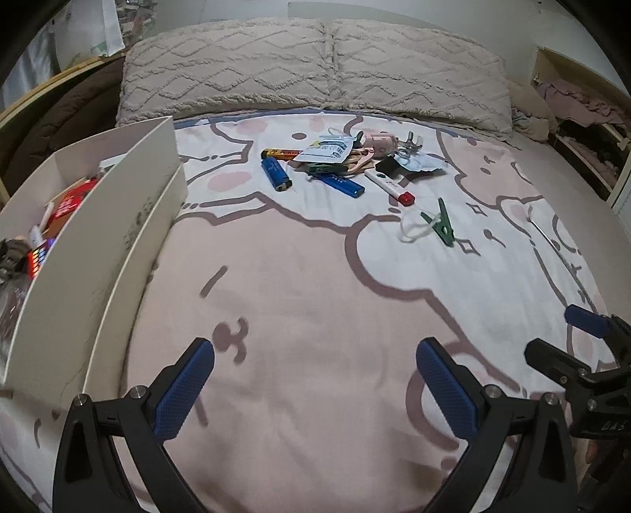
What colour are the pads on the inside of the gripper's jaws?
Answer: The pads are dark blue.
Roughly how far is the spot at pixel (115, 257) from the spot at pixel (360, 258) in the actual scene? [millimetres] A rough figure will do. Tell me briefly.
Answer: Approximately 218mm.
Distance, the point at (407, 199) to the green clothes peg at (443, 226)? [millimetres] A rough figure will do. Tell me briefly.
Answer: 58mm
the depth at the blue lighter at (276, 174)? [millimetres] A rough figure will do. Tell me briefly.
Answer: About 297mm from the camera.
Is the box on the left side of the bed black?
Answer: No, it's white.
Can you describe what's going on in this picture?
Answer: Black gripper jaws with blue pads reach over a bed with a pink and white cartoon-patterned cover, where a pile of small items lies near the pillows and an open white box sits on the left.
Of the blue stick at (342, 184) and the green clothes peg at (443, 226), which one is farther from the camera? Tell me briefly.
Answer: The blue stick, it's more distant.
